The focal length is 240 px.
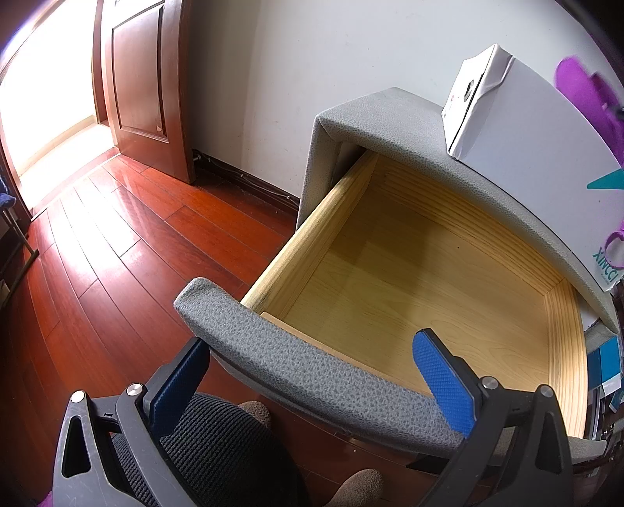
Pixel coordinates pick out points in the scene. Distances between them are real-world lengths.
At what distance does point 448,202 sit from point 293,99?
580mm

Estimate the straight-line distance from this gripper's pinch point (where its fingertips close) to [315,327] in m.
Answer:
0.091

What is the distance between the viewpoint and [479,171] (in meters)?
0.159

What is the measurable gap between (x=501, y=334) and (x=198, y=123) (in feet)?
3.978

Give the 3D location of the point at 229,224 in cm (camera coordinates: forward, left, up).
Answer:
(87.1, 30.9, 15.2)

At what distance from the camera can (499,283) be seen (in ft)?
0.953

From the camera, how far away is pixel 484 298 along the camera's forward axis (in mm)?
270

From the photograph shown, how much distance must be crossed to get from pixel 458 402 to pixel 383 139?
17.7 cm

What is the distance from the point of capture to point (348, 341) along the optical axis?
8.43 inches

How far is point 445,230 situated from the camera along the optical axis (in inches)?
13.02

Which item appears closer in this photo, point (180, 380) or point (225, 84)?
point (180, 380)

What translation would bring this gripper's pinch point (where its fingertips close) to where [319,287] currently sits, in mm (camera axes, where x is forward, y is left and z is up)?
(113, -10, 12)

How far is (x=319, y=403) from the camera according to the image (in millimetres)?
87

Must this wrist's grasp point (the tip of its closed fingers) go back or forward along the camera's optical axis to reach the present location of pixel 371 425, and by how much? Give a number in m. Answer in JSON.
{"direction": "back", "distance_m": 0.049}

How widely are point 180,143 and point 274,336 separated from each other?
1.047 metres

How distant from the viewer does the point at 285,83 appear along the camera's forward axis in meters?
0.586

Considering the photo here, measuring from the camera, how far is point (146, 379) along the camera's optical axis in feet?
1.730

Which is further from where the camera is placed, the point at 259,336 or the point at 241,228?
the point at 241,228

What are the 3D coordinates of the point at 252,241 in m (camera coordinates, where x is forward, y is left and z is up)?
(0.845, 0.209, 0.085)

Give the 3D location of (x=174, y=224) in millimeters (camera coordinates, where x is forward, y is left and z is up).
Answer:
(838, 537, 162)

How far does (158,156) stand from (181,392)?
126.1 cm

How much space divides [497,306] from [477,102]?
274mm

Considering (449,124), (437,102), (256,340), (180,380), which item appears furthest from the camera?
(437,102)

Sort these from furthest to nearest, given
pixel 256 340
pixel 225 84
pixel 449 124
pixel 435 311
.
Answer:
1. pixel 225 84
2. pixel 435 311
3. pixel 449 124
4. pixel 256 340

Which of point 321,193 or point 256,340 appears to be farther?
point 321,193

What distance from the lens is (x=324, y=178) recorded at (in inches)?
8.90

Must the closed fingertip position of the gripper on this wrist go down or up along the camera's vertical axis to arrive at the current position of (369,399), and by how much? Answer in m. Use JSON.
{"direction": "down", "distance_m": 0.022}
